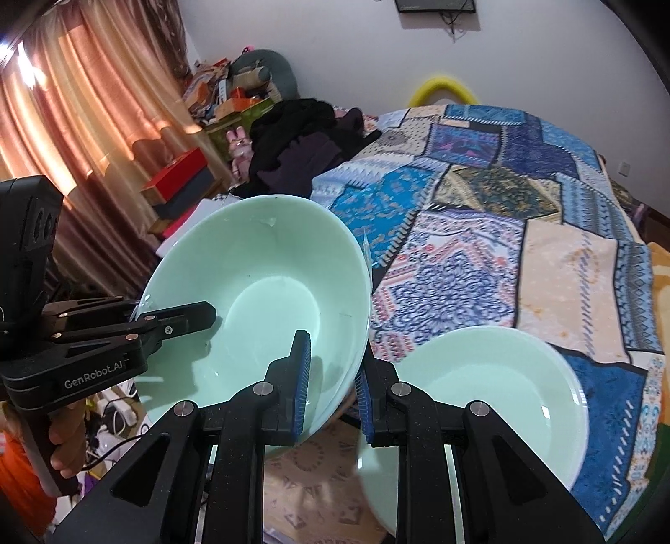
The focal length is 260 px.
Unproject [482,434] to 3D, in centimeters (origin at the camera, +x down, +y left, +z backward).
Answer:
(4.3, -4.2, -5.2)

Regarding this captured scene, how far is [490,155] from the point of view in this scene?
461 millimetres

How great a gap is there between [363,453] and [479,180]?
0.43 metres

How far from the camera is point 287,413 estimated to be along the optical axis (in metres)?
0.07

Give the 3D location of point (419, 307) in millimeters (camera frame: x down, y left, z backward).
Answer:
(31, -97, -260)

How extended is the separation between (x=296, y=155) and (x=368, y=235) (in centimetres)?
37.8

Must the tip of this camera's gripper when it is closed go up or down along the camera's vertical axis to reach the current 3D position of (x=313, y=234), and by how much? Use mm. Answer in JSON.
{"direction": "up", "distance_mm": 60}

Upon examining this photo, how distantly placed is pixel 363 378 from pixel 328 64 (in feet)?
5.51

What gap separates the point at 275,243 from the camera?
0.507 ft

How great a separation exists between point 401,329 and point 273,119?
708 mm

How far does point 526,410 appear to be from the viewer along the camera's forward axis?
14.1cm

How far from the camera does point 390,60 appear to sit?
3.266 feet

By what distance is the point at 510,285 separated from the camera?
24.0 cm

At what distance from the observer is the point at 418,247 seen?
0.33m

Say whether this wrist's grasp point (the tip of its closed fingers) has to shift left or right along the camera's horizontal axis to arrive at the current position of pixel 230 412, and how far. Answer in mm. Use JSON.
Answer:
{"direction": "left", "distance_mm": 29}

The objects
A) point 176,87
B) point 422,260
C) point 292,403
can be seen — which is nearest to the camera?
point 292,403

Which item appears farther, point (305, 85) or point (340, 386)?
point (305, 85)

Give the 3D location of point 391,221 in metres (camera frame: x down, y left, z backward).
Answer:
(-0.086, -0.096, -0.377)

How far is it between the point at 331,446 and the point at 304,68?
1.78 metres

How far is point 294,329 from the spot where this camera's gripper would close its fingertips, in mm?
26

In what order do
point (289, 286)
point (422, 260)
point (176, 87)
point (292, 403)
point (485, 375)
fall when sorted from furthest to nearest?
point (176, 87) > point (422, 260) > point (485, 375) > point (289, 286) > point (292, 403)

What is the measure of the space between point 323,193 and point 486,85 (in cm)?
118.1

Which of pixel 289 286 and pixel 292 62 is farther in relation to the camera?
pixel 292 62

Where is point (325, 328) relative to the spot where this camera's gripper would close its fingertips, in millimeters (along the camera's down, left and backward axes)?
(-10, 2, -6)

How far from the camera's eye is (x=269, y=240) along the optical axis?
155 mm

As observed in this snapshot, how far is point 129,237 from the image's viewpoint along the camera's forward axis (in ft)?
4.12

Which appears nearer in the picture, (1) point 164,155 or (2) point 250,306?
(2) point 250,306
